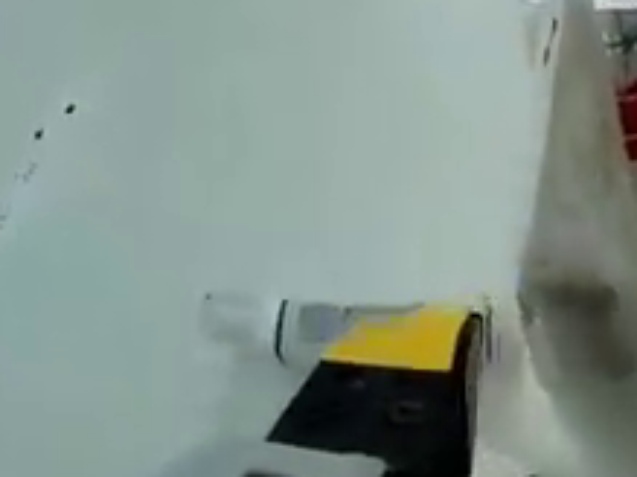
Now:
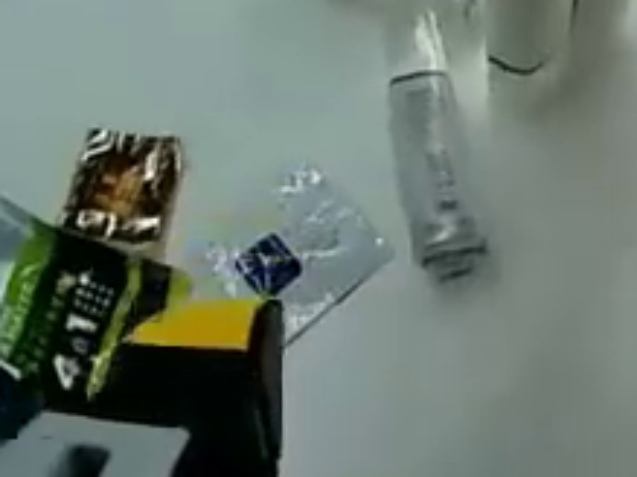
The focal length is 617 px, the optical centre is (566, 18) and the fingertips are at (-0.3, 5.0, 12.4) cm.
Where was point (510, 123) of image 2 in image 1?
[617, 448]
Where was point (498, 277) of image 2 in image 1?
out of view
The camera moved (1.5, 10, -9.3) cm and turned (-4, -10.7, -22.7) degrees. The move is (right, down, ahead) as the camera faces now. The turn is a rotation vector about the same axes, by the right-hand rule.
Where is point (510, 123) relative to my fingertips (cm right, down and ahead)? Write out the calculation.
Match in image 1: (617, 448)
Lens distortion: too large to triangulate
Estimated depth ≈ 28.1 cm
Right of the camera = (x − centre x) × depth ÷ focal length = (510 − 566) × 28.1 ÷ 617 = -2.6 cm
Down from the camera = (y − centre y) × depth ÷ focal length = (123 − 18) × 28.1 ÷ 617 = 4.8 cm
Offset = (right, down, depth) − fingertips = (-2.6, 4.8, 28.1) − (-0.3, 5.0, 12.4) = (-2.3, -0.2, 15.7) cm
If I closed now, would that point be between the fingertips? no
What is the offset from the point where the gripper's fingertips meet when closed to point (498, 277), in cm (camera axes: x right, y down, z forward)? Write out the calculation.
Match in image 1: out of view, so can't triangulate
Estimated depth ≈ 22.6 cm
Right of the camera ≈ -2.7 cm
Down from the camera ≈ 10.2 cm
Offset = (right, down, depth) − fingertips = (-2.7, 10.2, 22.6) − (-0.3, 5.0, 12.4) = (-2.4, 5.2, 10.2) cm
If I closed now, would that point be between the fingertips? no
